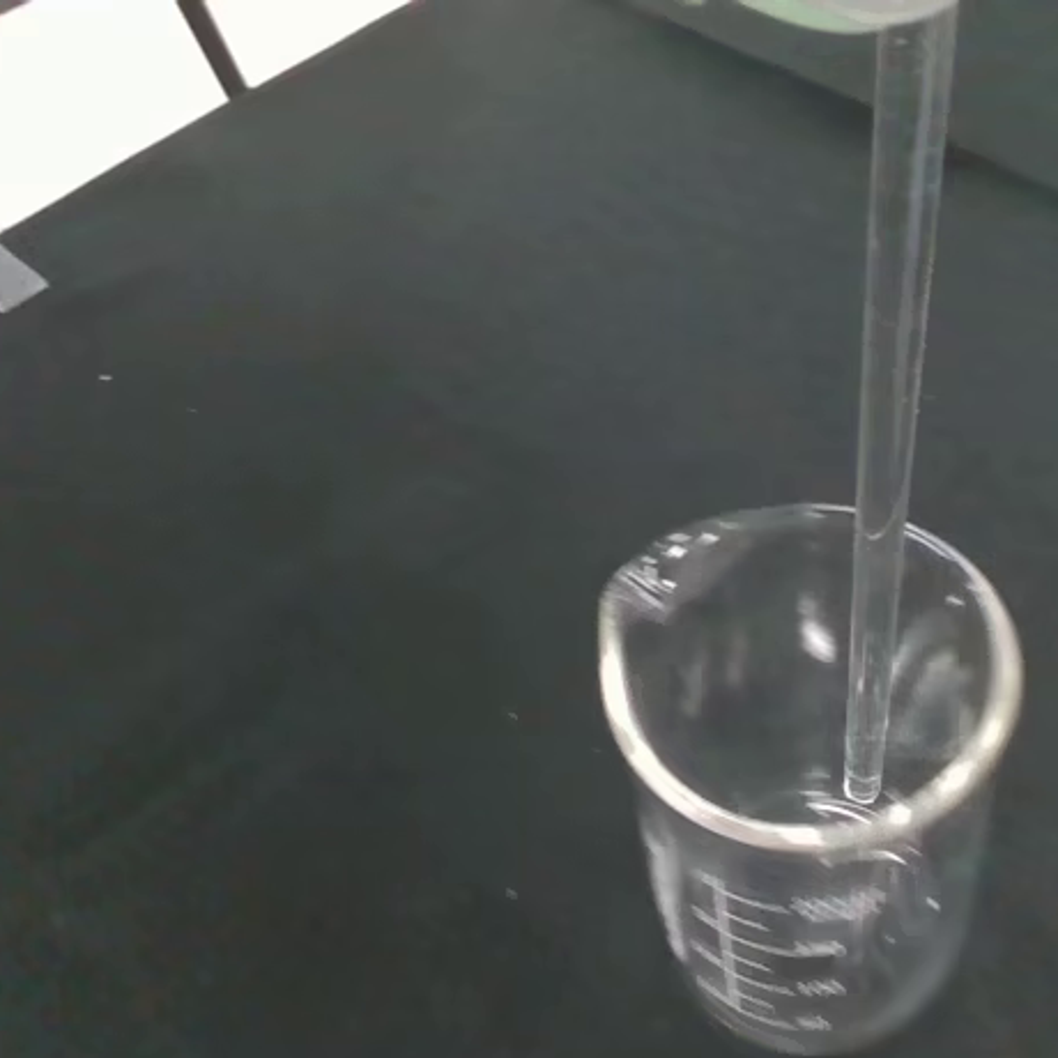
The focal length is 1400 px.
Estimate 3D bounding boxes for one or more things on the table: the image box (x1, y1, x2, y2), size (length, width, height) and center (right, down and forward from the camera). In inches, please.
1. clear glass beaker: [600, 506, 1021, 1053], [2.6, 2.6, 3.8], [2.1, 2.0, 10.3] in

